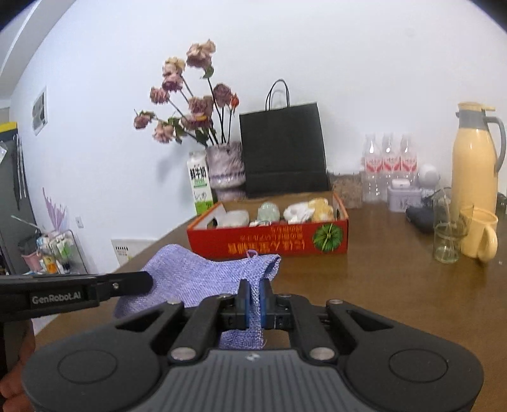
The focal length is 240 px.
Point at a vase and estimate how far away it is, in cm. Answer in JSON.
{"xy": [226, 166], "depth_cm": 72.9}
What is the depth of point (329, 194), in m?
0.60
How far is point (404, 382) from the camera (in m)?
0.04
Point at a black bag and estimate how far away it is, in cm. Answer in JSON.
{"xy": [284, 157], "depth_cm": 67.1}
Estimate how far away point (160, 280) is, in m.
0.21
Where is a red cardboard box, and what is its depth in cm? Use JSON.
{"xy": [323, 238], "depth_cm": 42.5}
